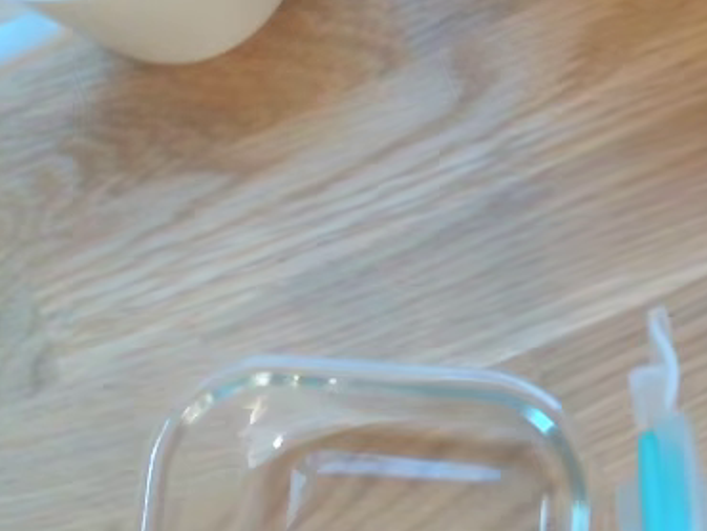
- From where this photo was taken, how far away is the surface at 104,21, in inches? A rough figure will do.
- 14 in
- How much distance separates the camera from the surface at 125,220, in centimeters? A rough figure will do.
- 41 cm
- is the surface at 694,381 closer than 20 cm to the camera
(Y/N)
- N
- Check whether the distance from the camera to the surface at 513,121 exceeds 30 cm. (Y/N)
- Y
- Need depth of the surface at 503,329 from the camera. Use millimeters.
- 364 mm
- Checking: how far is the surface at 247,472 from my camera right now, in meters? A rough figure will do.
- 0.38 m
